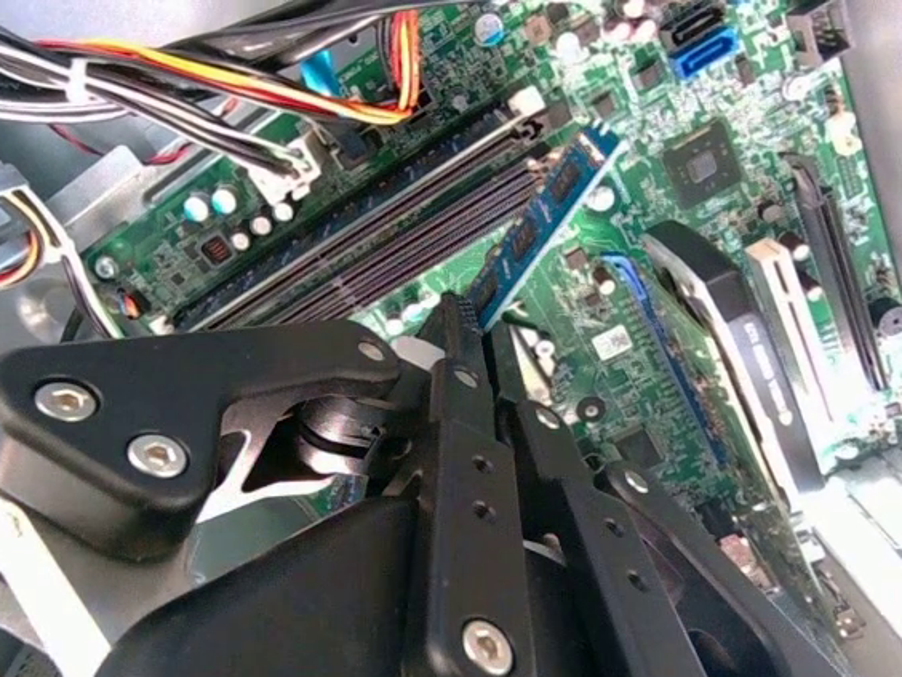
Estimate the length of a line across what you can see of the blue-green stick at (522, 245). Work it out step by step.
Physical size ~ 5.4 cm
Edges: (475, 310), (609, 128)
Apparent size = sqrt((609 - 475)**2 + (310 - 128)**2) = 226 px
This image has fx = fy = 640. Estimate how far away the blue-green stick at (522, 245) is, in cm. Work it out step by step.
Depth = focal length * physical size / apparent size = 640 * 5.4 / 226 = 15.3 cm
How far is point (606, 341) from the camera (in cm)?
24.1
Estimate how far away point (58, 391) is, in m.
0.074
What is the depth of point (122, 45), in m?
0.142
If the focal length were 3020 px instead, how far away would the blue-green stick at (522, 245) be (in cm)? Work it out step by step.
Depth = focal length * physical size / apparent size = 3020 * 5.4 / 226 = 72.2 cm
